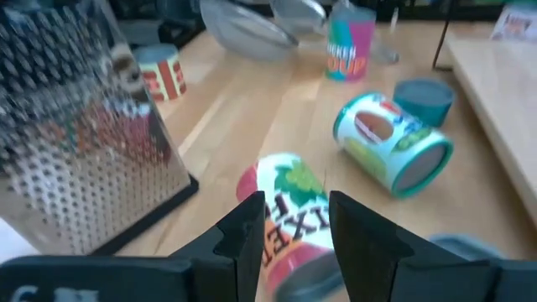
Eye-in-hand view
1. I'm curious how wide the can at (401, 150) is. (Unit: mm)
59 mm
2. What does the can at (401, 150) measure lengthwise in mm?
102 mm
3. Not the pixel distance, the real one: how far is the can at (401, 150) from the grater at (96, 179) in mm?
225 mm
